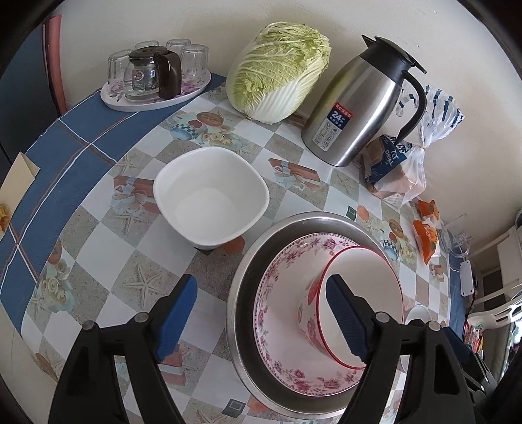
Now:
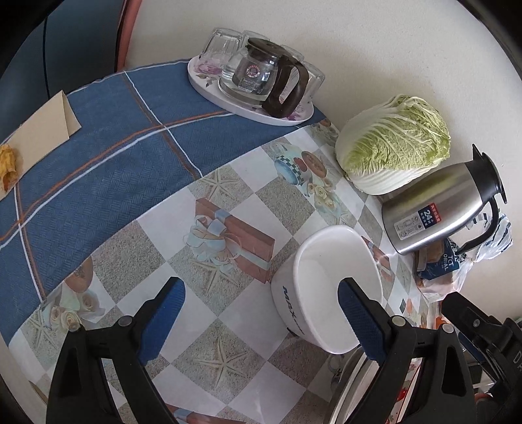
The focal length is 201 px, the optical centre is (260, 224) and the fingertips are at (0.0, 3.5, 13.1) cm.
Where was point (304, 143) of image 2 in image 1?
[200, 107]
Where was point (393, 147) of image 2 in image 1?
[262, 72]
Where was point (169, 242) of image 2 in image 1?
[100, 209]
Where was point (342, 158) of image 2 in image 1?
[233, 103]
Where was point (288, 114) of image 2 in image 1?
[179, 92]
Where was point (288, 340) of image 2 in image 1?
[198, 258]
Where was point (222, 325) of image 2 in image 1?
[139, 253]
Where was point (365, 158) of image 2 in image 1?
[243, 93]
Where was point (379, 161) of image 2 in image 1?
[258, 90]
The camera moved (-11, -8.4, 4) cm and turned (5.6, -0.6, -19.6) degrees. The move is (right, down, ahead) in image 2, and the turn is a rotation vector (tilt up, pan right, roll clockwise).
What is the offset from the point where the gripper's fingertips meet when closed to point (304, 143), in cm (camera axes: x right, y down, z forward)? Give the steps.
In image 1: (200, 107)
Lens distortion: too large to triangulate
Depth ≈ 31.5 cm
Right of the camera ≈ 7.6 cm
Down from the camera ≈ -13.7 cm
From the fingertips = (right, down, depth) - fingertips = (7.6, -13.7, 31.5) - (0.0, 3.5, 13.1) = (7.6, -17.2, 18.4) cm
If I closed now, would that point be between the fingertips? no
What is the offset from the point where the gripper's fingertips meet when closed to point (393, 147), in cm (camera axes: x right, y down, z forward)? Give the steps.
In image 1: (262, 72)
Lens distortion: too large to triangulate
Depth ≈ 22.4 cm
Right of the camera ≈ 19.0 cm
Down from the camera ≈ -11.0 cm
From the fingertips = (right, down, depth) - fingertips = (19.0, -11.0, 22.4) - (0.0, 3.5, 13.1) = (19.0, -14.5, 9.3) cm
If I closed now, would that point be between the fingertips? no
